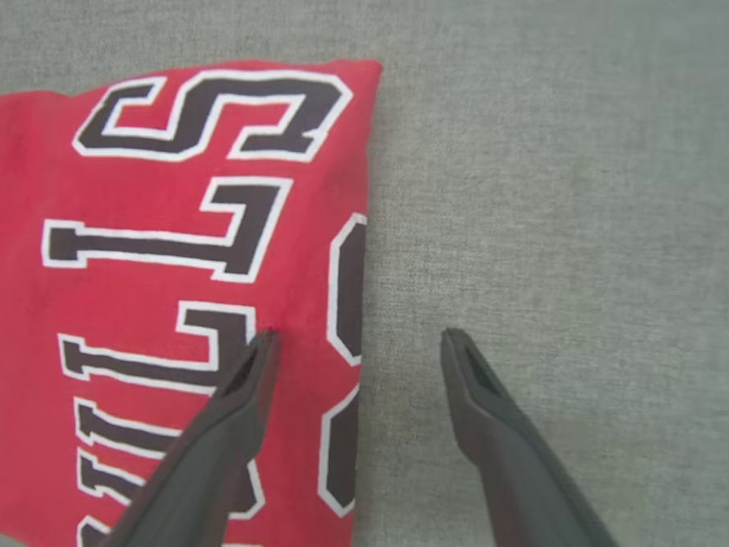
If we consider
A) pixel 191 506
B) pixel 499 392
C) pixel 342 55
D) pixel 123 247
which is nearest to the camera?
pixel 191 506

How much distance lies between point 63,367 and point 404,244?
0.348ft

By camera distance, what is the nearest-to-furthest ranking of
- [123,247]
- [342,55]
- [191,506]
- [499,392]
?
[191,506] < [499,392] < [123,247] < [342,55]

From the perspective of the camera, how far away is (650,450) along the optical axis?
4.55 inches

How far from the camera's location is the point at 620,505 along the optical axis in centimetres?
11.7

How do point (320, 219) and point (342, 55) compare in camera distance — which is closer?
point (320, 219)

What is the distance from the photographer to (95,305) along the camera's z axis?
106 mm

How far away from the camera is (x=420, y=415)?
124 millimetres

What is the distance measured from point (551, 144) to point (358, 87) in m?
0.058

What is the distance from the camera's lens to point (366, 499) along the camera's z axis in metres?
0.128

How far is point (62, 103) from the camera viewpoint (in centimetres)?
11.3

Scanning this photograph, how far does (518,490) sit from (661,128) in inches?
4.30

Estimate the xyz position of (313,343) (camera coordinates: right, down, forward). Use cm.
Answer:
(-1.4, 1.9, 10.5)

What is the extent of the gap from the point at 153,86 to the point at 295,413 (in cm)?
9.3

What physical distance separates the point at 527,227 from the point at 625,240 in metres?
0.027

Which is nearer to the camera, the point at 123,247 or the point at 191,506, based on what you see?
the point at 191,506

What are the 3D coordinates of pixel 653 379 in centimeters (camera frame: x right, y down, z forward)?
(8.4, 3.1, 11.5)

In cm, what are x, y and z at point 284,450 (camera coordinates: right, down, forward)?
(-2.2, 4.9, 10.6)

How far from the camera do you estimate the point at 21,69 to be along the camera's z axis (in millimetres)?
146

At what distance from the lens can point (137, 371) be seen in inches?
4.06

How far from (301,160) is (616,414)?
4.54 inches

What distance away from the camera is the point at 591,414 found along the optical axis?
4.63 inches

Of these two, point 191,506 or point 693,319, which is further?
point 693,319
